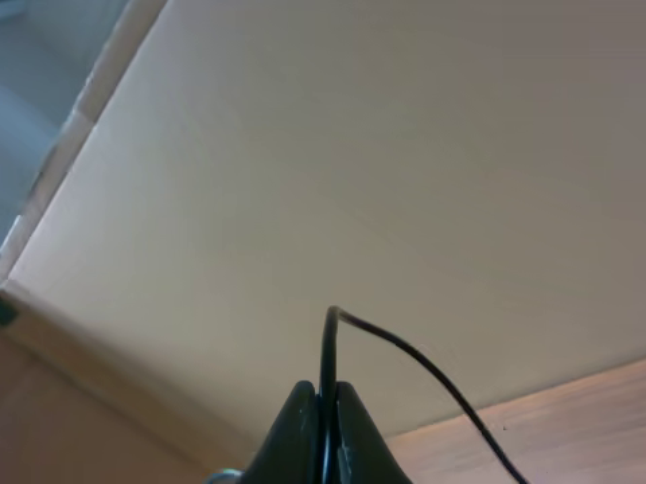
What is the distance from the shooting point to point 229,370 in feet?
2.816

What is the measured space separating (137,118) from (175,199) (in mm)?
122

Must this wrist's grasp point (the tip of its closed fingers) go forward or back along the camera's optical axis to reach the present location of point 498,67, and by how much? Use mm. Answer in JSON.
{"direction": "forward", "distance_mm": 330}

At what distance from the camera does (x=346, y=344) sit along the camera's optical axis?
28.96 inches

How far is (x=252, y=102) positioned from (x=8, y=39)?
1875mm

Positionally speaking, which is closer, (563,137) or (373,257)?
(563,137)

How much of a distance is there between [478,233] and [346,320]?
0.247m

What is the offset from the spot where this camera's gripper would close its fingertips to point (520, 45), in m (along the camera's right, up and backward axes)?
(0.186, 0.221, -0.313)

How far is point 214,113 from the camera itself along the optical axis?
0.534 metres

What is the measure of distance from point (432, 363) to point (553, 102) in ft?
1.457

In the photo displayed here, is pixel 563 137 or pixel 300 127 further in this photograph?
pixel 300 127

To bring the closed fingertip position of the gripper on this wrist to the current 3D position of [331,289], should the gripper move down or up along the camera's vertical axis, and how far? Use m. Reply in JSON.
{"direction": "down", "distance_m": 0.038}

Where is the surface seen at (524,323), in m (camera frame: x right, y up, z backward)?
(0.287, -0.116, -0.618)

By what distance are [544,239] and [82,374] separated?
886 millimetres

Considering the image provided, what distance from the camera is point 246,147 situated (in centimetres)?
55.1

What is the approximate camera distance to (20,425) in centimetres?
79.5

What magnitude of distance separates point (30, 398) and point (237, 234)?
21.92 inches

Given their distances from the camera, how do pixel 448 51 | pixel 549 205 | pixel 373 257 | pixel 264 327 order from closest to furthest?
pixel 448 51, pixel 549 205, pixel 373 257, pixel 264 327

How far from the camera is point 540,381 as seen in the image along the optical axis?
68.1 cm

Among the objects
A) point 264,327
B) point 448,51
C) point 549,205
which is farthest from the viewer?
point 264,327

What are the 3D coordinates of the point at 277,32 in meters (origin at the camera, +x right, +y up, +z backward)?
(-0.047, 0.220, -0.457)

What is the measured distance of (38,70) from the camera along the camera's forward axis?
181.7cm

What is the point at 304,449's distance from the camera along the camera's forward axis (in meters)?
0.064

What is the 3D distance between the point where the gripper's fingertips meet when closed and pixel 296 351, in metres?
0.698

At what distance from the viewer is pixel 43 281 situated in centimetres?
83.9

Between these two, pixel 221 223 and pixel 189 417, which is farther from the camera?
pixel 189 417

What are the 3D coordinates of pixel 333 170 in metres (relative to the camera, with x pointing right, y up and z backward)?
(0.013, 0.089, -0.540)
